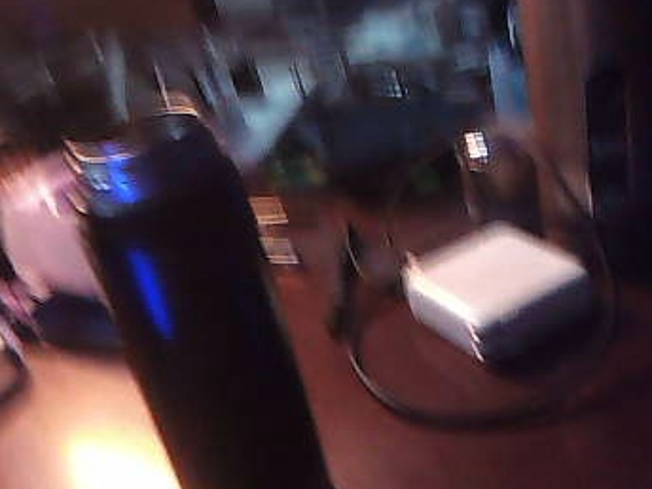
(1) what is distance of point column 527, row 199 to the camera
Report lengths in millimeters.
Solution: Approximately 561 mm
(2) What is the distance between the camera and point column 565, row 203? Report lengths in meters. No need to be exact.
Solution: Approximately 0.53 m
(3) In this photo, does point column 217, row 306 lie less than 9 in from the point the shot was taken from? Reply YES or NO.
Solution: NO
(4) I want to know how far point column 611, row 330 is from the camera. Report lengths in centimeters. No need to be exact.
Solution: Approximately 47 cm
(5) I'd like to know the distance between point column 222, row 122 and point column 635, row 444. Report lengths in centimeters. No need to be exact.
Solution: Approximately 56 cm
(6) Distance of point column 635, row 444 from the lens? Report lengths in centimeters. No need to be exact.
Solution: Approximately 39 cm
